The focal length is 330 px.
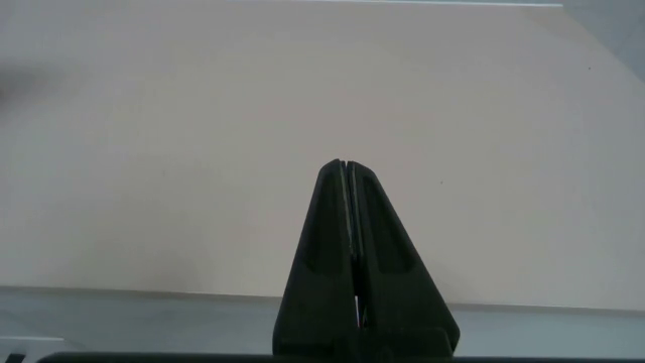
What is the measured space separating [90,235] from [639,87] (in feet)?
2.068

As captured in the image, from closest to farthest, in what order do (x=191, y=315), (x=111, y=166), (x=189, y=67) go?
1. (x=191, y=315)
2. (x=111, y=166)
3. (x=189, y=67)

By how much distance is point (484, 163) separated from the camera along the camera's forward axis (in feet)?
1.098

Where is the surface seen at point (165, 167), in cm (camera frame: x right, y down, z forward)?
(-16.2, -1.3, 34.1)

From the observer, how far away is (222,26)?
50.3cm

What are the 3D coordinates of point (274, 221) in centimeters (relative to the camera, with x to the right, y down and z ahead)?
(-4.3, 3.7, 30.3)

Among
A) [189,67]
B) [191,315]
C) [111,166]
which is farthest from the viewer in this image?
[189,67]

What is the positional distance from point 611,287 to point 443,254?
5.02 inches

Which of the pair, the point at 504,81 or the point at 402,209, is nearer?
the point at 402,209

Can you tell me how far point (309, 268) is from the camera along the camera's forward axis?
75 millimetres

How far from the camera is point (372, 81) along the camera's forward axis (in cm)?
41.9

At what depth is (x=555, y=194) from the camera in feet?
1.016

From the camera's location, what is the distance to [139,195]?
322 millimetres

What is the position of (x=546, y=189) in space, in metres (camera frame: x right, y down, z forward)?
(0.217, 0.008, 0.313)

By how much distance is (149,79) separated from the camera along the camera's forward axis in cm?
43.0

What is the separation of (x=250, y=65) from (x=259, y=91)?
0.057 m

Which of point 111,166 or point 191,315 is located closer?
point 191,315

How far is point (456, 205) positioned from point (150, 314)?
0.928ft

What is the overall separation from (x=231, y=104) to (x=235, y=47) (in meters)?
0.122

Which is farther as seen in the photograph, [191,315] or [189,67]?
[189,67]

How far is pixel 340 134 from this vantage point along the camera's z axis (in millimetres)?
364

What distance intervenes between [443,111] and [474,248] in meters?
0.173

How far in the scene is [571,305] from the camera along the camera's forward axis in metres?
0.250
